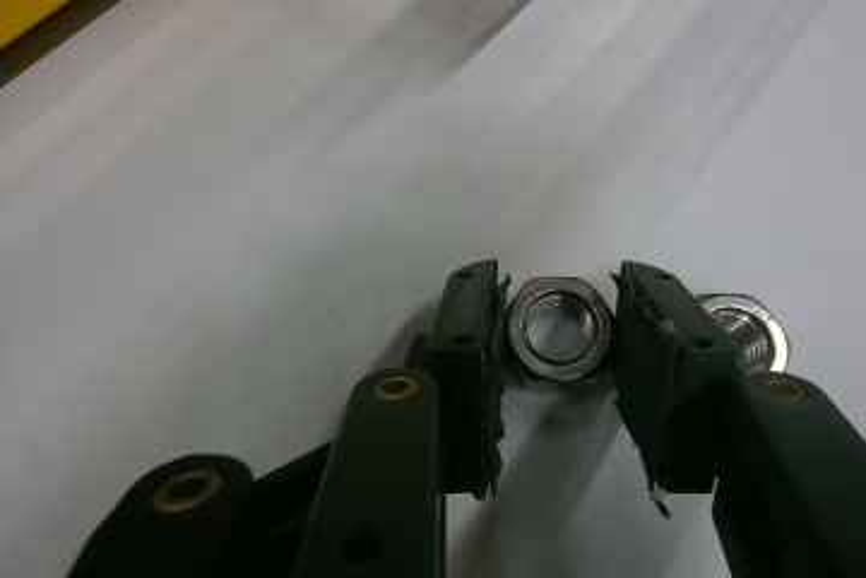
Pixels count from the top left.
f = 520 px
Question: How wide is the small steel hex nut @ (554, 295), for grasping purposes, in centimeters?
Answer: Approx. 1.8 centimetres.

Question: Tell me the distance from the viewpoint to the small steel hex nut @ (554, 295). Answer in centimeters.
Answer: Approx. 9.5 centimetres.

